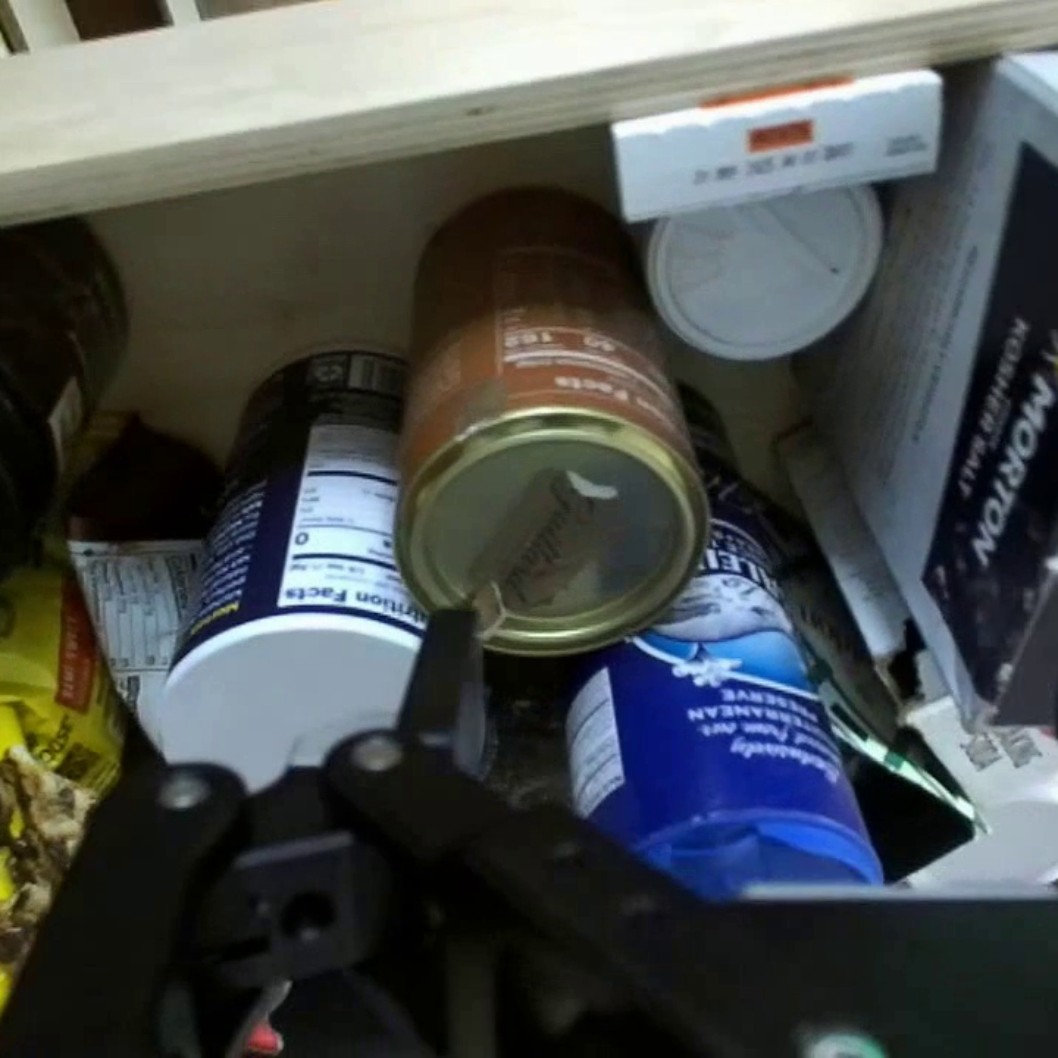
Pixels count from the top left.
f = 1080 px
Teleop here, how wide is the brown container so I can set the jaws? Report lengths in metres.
0.068 m
